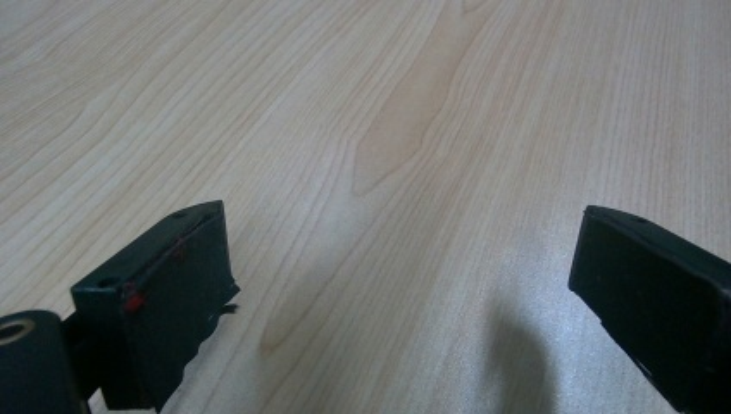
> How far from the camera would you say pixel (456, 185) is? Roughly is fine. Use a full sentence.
Relative to the camera, pixel (456, 185) sits at a depth of 5 in.
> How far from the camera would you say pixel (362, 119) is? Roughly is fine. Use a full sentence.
Relative to the camera, pixel (362, 119) sits at a depth of 6 in.
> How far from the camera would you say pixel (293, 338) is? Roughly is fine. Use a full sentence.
Relative to the camera, pixel (293, 338) sits at a depth of 4 in.
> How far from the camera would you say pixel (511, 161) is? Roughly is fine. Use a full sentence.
Relative to the camera, pixel (511, 161) sits at a depth of 6 in.
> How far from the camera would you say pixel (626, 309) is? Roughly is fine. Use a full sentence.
Relative to the camera, pixel (626, 309) sits at a depth of 3 in.
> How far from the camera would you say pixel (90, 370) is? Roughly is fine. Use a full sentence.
Relative to the camera, pixel (90, 370) sits at a depth of 2 in.
